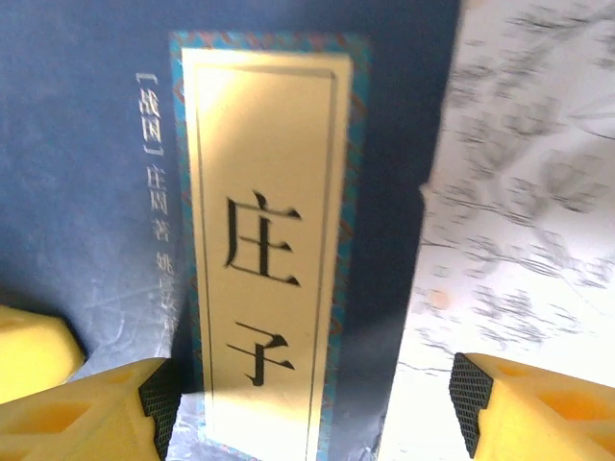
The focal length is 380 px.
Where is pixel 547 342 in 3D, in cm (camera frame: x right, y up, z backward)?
(8.6, -4.1, -13.5)

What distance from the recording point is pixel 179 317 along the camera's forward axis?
3.24 inches

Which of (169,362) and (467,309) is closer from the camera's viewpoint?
(169,362)

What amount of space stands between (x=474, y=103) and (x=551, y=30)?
32 millimetres

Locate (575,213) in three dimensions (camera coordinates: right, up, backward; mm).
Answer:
(87, 5, -122)

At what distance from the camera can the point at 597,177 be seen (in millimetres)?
116

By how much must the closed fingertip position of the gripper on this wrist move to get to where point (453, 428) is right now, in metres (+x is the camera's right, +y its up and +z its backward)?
(0.065, -0.057, -0.080)

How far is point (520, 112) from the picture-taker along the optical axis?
0.13m

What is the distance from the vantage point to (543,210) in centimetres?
12.9

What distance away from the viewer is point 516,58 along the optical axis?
0.13 metres

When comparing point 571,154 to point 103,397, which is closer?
point 103,397

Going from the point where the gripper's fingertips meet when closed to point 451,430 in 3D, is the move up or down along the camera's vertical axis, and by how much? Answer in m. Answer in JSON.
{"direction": "down", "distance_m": 0.059}

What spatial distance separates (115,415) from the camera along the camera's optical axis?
0.07 metres

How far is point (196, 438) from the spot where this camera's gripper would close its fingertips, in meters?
0.04

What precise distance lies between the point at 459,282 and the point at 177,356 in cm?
11.9

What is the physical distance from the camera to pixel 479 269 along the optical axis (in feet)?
0.50

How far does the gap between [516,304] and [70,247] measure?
0.15 m

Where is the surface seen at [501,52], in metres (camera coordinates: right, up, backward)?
(0.068, 0.063, -0.132)

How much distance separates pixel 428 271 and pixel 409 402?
0.240 feet

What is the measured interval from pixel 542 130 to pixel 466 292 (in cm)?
6.9

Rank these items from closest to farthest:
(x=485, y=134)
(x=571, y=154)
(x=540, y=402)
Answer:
(x=540, y=402) < (x=571, y=154) < (x=485, y=134)

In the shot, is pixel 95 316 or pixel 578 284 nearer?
pixel 95 316

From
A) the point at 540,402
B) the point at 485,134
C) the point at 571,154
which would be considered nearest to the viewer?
the point at 540,402

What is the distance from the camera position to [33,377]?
0.10m

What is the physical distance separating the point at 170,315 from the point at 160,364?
12 mm

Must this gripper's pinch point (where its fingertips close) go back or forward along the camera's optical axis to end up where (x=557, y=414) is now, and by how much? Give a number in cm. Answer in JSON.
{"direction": "back", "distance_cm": 2.9}

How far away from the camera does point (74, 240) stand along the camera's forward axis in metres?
0.09
